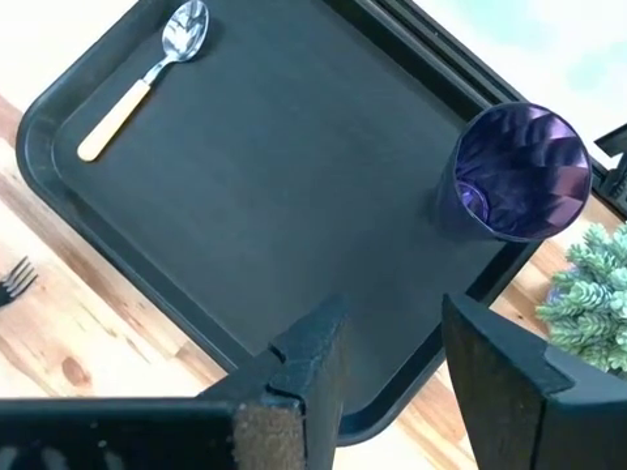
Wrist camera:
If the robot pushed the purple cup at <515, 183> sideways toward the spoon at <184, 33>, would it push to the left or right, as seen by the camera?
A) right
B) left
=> B
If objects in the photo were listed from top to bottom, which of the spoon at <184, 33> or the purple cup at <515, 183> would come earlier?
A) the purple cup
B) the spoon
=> B
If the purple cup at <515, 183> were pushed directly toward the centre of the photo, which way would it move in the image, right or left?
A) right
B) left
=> B
